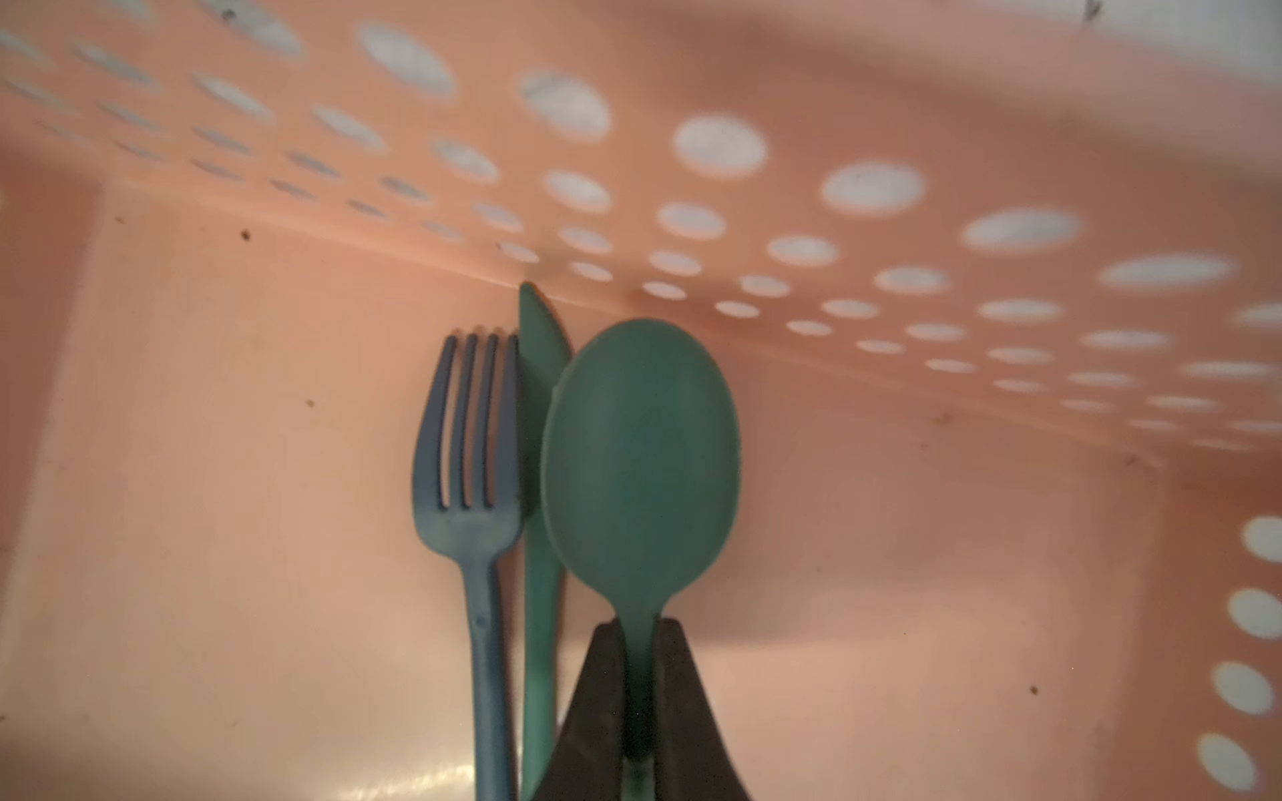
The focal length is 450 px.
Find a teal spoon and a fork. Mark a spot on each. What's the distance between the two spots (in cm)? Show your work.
Teal spoon: at (643, 426), depth ≈ 9.0 cm
Fork: at (469, 529), depth ≈ 9.5 cm
Difference across the image ≈ 4.2 cm
Depth difference = 9.5 − 9.0 = 0.5 cm
Total distance = √(difference across the image² + depth difference²) = √(4.2² + 0.5²) = 4.2 cm
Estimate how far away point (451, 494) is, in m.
0.094
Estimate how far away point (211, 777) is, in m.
0.102
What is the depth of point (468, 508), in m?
0.095
